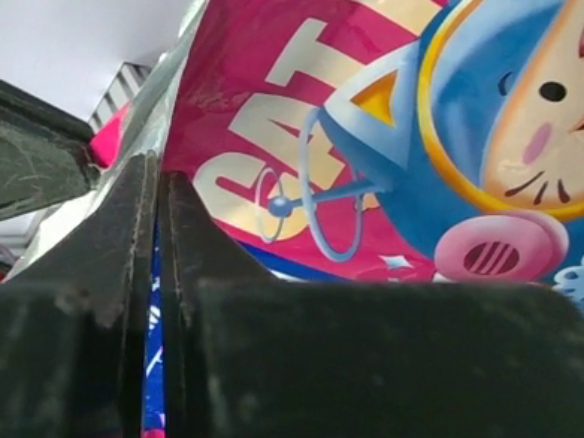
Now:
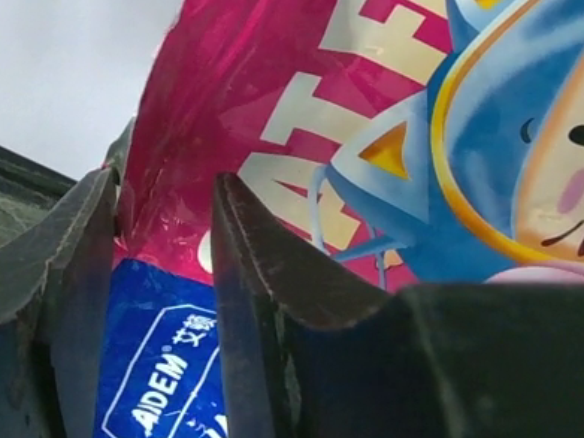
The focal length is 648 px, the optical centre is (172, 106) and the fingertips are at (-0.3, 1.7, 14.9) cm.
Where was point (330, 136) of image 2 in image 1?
[327, 80]
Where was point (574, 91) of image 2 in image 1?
[546, 50]
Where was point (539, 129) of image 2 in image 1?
[515, 83]
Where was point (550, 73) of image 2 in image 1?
[528, 33]
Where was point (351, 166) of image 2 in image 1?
[342, 110]
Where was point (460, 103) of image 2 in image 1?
[448, 56]
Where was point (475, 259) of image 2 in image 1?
[444, 206]
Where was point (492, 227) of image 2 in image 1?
[462, 176]
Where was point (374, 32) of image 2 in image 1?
out of view
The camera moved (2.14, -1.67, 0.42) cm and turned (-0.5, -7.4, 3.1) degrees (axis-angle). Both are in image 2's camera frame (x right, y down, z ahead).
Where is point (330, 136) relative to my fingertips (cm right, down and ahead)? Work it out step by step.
In image 1: (327, 80)
Lens distortion: small
Corrected for the turn = (327, 80) rotated by (0.5, 7.4, -3.1) degrees = (417, 62)
Disparity in x = 417 - 330 = 87 px
Pixels from centre = 417 - 172 = 245 px
Depth = (focal length * move right - pixels from centre * move ahead) / disparity = (648 * 2.14 - 245 * 0.42) / 87 = (1386.72 - 102.9) / 87 = 1283.82 / 87 = 14.8 cm
Right of the camera = (x - centre x) * depth / focal length = (330 - 172) * 14.8 / 648 = 3.6 cm
Down from the camera = (y - centre y) * depth / focal length = (136 - 106) * 14.8 / 648 = 0.7 cm
From the fingertips = (right, down, depth) - fingertips = (3.6, 0.7, 14.8) - (-0.3, 1.7, 14.9) = (3.9, -1.0, -0.1) cm
Between the fingers? maybe
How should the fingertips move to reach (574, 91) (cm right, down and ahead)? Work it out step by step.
In image 1: (546, 50)
Lens distortion: small
Corrected for the turn = (546, 50) rotated by (0.5, 7.4, -3.1) degrees = (663, 15)
Disparity in x = 663 - 574 = 89 px
Pixels from centre = 663 - 172 = 491 px
Depth = (focal length * move right - pixels from centre * move ahead) / disparity = (648 * 2.14 - 491 * 0.42) / 89 = (1386.72 - 206.22) / 89 = 1180.5 / 89 = 13.3 cm
Right of the camera = (x - centre x) * depth / focal length = (574 - 172) * 13.3 / 648 = 8.3 cm
Down from the camera = (y - centre y) * depth / focal length = (91 - 106) * 13.3 / 648 = -0.3 cm
From the fingertips = (right, down, depth) - fingertips = (8.3, -0.3, 13.3) - (-0.3, 1.7, 14.9) = (8.6, -2.0, -1.6) cm
Between the fingers? no
